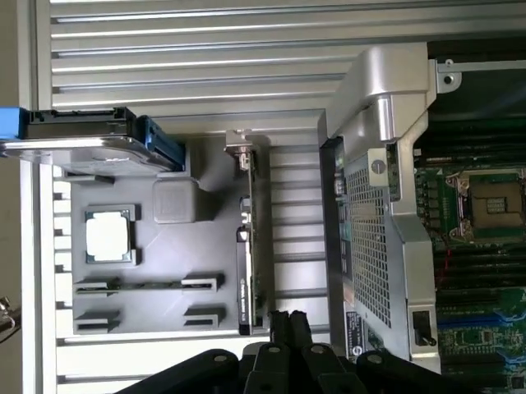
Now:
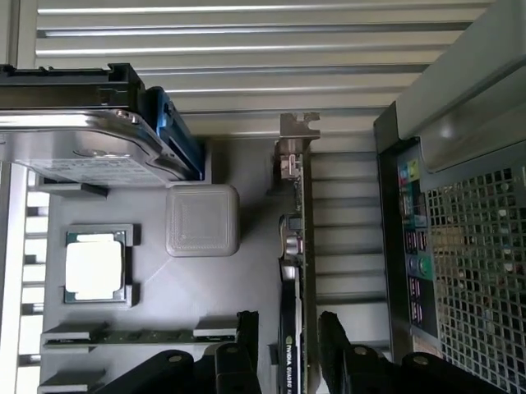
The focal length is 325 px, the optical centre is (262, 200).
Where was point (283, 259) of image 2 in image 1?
[242, 227]
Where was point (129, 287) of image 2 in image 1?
[133, 251]
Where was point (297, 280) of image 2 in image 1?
[247, 240]
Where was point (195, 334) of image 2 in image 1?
[182, 283]
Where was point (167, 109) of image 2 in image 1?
[152, 130]
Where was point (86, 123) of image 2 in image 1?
[101, 144]
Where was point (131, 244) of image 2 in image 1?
[133, 219]
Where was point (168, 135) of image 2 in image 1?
[154, 145]
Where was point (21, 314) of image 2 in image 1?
[55, 273]
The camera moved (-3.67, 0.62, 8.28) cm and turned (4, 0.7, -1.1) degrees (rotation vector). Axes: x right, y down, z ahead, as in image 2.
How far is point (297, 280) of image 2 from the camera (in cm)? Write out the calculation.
In image 1: (247, 240)
Lens distortion: small
With the camera's turn undone = (247, 240) rotated by (-4, -0.7, 1.1) degrees = (242, 263)
Shift in x = 242 - 297 = -55 px
Pixels from centre = 242 - 262 = -20 px
Depth = (focal length · move right - pixels from centre · move ahead) / shift = (325 · (-3.67) - (-20) · 8.28) / (-55) = (-1192.75 - (-165.6)) / (-55) = -1027.15 / (-55) = 18.7 cm
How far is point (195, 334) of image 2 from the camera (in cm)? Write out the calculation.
In image 1: (182, 283)
Lens distortion: small
With the camera's turn undone = (182, 283) rotated by (-4, -0.7, 1.1) degrees = (174, 306)
Shift in y = 306 - 334 = -28 px
Pixels from centre = 306 - 200 = 106 px
Depth = (focal length · move down - pixels from centre · move ahead) / shift = (325 · 0.62 - 106 · 8.28) / (-28) = (201.5 - 877.68) / (-28) = -676.18 / (-28) = 24.1 cm
